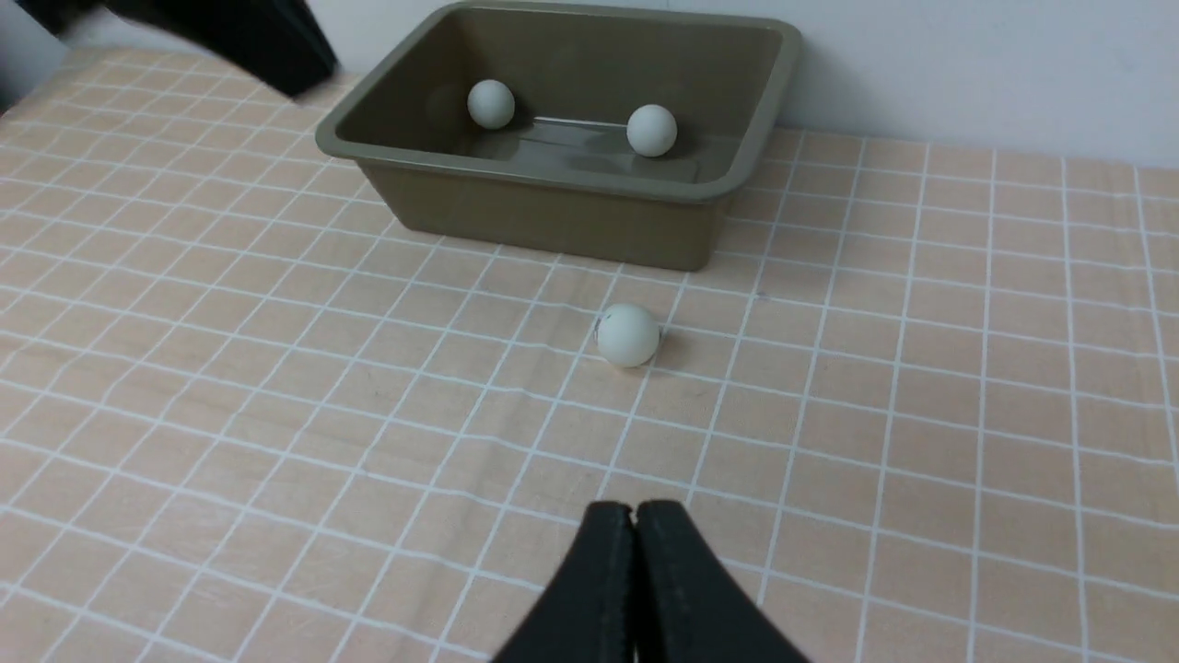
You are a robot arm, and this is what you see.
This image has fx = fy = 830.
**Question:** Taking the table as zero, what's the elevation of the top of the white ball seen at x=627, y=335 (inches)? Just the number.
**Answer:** 1.4

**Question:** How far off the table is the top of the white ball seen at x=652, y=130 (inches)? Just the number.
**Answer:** 1.5

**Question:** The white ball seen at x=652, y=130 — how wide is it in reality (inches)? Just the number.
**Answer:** 1.5

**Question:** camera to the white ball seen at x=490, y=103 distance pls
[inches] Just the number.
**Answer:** 27.5

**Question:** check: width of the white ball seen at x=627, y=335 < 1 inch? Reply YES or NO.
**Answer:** NO

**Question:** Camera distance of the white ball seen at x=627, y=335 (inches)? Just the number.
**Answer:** 19.7

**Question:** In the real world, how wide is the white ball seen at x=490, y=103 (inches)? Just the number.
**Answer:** 1.5

